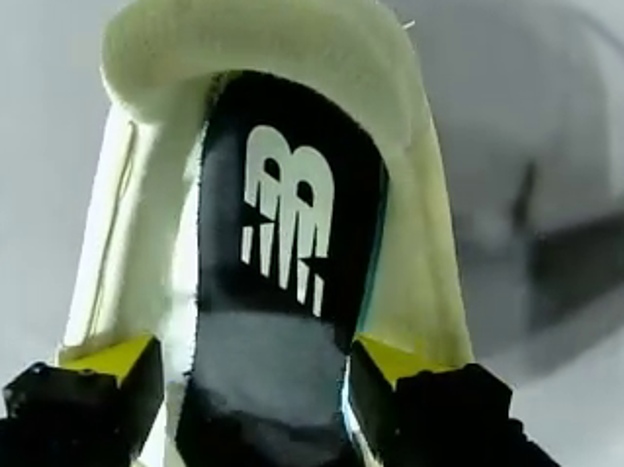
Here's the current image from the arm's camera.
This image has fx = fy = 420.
In the comparison between the surface at (96, 6) and the surface at (613, 227), the closer to the camera is the surface at (96, 6).
In the comparison between the surface at (239, 231) and the surface at (67, 297), the closer to the camera is the surface at (239, 231).
In the comparison between the surface at (581, 385) and the surface at (14, 94), the closer to the camera is the surface at (14, 94).
The range from the camera to the surface at (578, 104) is 164 mm.
From the surface at (14, 94) to the surface at (578, 104) it is 267 mm.
